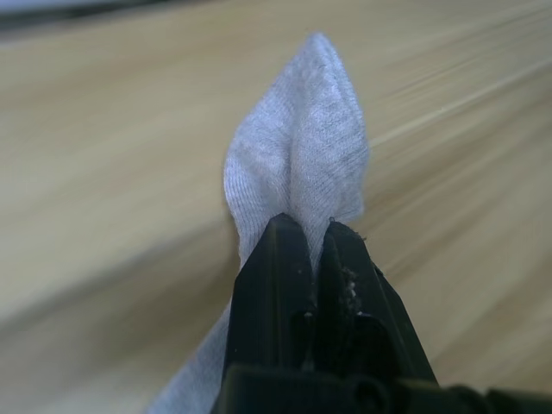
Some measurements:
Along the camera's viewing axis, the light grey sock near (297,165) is 9 cm out.
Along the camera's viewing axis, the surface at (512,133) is 19 cm out.
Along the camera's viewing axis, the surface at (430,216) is 16 cm out.
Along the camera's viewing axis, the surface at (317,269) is 8 cm out.
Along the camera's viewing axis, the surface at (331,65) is 10 cm out.
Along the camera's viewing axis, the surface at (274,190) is 10 cm out.
